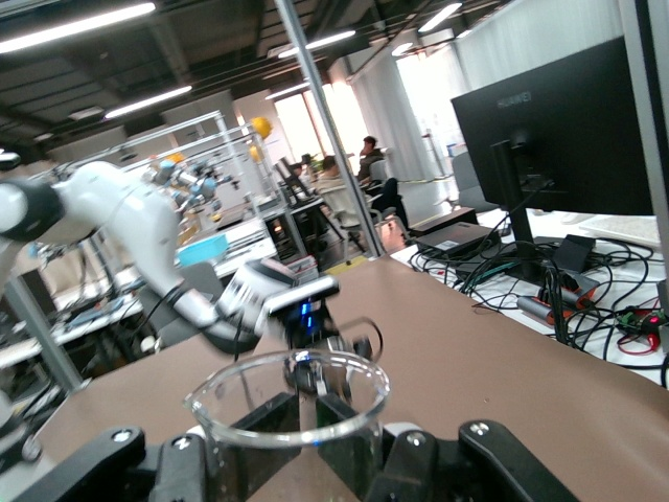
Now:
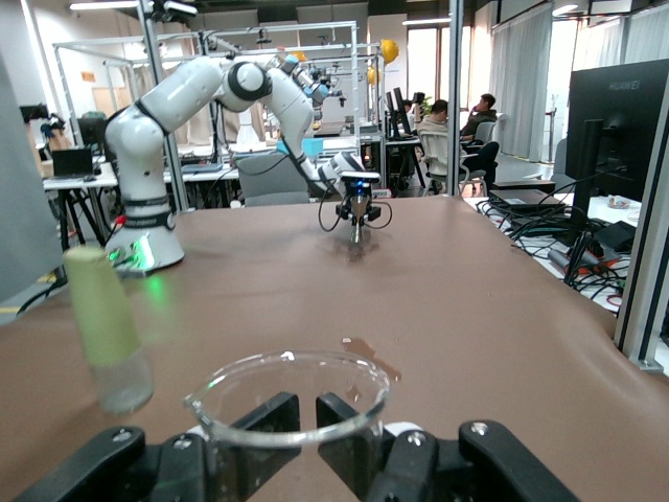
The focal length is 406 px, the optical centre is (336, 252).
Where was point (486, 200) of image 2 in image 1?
[417, 251]
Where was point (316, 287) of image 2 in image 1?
hidden
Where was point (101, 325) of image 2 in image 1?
out of view
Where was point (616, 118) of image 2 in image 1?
[520, 134]
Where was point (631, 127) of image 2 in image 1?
[539, 138]
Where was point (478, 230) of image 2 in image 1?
[425, 293]
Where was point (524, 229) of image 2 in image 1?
[475, 277]
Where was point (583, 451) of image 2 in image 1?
out of view
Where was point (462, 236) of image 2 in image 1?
[412, 310]
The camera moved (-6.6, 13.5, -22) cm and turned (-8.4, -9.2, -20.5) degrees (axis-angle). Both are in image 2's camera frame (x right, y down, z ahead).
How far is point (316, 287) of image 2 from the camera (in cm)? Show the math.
In image 1: hidden, so can't triangulate
Depth by eye: about 93.4 cm
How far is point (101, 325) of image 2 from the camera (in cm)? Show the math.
In image 1: out of view, so can't triangulate
Depth by eye: about 52.4 cm
